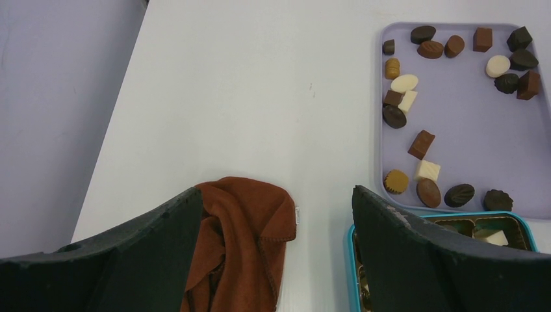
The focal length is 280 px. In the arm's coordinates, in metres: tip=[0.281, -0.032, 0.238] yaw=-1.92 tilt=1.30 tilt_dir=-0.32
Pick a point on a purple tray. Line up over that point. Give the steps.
Purple tray: at (490, 127)
Spot straight below the gripper: (298, 243)
Gap right in the picture: about 0.269 m
Gap up in the picture: about 0.146 m
Picture right, in the arm's axes = (cos(yaw), sin(yaw)) = (cos(-1.92), sin(-1.92)) = (-0.342, -0.940)
Picture up, in the arm's axes = (-sin(yaw), cos(yaw)) = (0.940, -0.342)
Move = gap right * picture right + gap up * picture up = 0.269 * (-0.342, -0.940) + 0.146 * (0.940, -0.342) = (0.045, -0.303) m
Goal = tip + move = (0.281, -0.032) + (0.045, -0.303) = (0.326, -0.335) m
Length of the move = sqrt(0.045^2 + (-0.303)^2) = 0.306 m
Lined up before moving (within 0.02 m)? 0.306 >= 0.02, so no
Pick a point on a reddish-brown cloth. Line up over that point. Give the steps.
Reddish-brown cloth: at (247, 222)
Spot straight below the gripper: (298, 243)
Gap right in the picture: about -0.063 m
Gap up in the picture: about 0.026 m
Picture right, in the arm's axes = (cos(yaw), sin(yaw)) = (cos(-1.92), sin(-1.92)) = (-0.342, -0.940)
Picture up, in the arm's axes = (-sin(yaw), cos(yaw)) = (0.940, -0.342)
Move = gap right * picture right + gap up * picture up = -0.063 * (-0.342, -0.940) + 0.026 * (0.940, -0.342) = (0.046, 0.050) m
Goal = tip + move = (0.281, -0.032) + (0.046, 0.050) = (0.327, 0.018) m
Length of the move = sqrt(0.046^2 + 0.050^2) = 0.068 m
Lined up before moving (within 0.02 m)? 0.068 >= 0.02, so no
